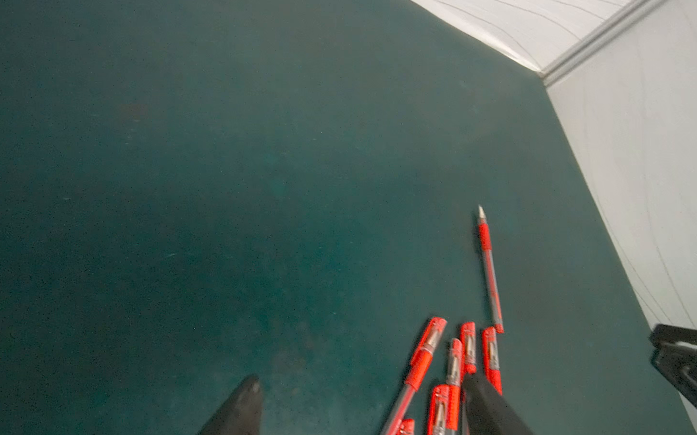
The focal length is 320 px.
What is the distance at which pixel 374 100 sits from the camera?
0.352 m

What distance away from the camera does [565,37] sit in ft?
2.019

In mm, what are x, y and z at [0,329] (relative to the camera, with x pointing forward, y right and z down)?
(154, -157, 48)

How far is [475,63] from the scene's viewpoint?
0.524m

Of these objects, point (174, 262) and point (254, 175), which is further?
point (254, 175)

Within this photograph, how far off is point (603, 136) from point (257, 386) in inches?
30.30

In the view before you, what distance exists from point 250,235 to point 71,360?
0.107m

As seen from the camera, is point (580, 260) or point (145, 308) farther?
point (580, 260)

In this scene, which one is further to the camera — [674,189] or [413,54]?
[674,189]

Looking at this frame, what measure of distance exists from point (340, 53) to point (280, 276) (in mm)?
241

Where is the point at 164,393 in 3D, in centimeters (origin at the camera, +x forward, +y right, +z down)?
(17.4, -9.6, 8.6)

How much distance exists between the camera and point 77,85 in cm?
20.5

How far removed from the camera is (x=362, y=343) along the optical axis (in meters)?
0.242

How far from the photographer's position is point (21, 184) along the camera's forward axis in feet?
0.575

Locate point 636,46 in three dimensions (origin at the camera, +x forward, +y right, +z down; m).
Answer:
(0.585, 0.549, -0.305)

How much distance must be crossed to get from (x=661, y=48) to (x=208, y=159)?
2.544 feet

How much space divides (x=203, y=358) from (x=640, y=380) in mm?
558

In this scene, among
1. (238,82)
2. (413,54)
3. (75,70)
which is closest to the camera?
(75,70)

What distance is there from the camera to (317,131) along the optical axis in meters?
0.293

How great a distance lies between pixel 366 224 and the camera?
0.931 feet

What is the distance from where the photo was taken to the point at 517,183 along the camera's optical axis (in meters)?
0.454

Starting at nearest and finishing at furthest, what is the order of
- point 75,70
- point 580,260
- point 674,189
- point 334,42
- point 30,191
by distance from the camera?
1. point 30,191
2. point 75,70
3. point 334,42
4. point 580,260
5. point 674,189

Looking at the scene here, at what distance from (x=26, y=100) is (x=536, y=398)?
45.3cm
